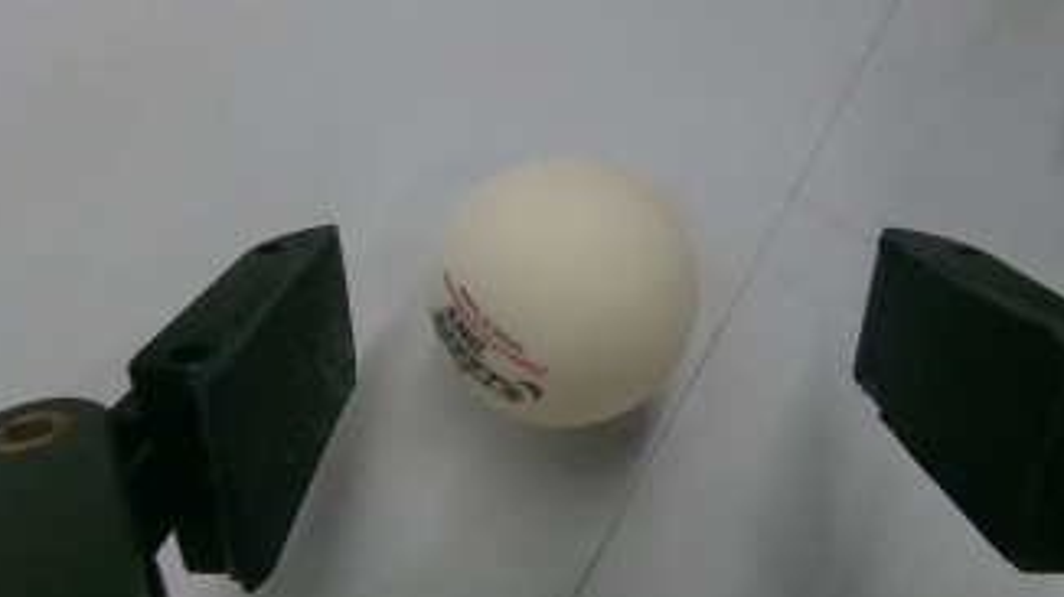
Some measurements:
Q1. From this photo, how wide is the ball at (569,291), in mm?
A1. 36 mm

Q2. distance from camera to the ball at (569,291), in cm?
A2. 8.9 cm

